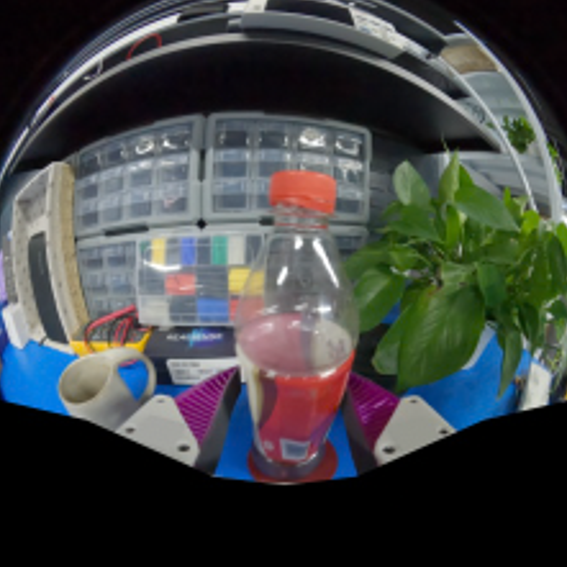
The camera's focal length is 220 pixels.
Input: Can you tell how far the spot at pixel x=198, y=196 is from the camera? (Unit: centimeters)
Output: 30.2 centimeters
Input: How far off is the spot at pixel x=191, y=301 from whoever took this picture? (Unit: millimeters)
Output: 295 millimeters
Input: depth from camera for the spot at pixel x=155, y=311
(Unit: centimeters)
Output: 28.8 centimeters
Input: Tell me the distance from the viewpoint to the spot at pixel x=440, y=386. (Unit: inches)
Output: 9.8 inches
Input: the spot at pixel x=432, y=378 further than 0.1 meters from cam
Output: yep
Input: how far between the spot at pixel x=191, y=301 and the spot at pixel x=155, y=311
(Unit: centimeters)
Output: 6.1 centimeters
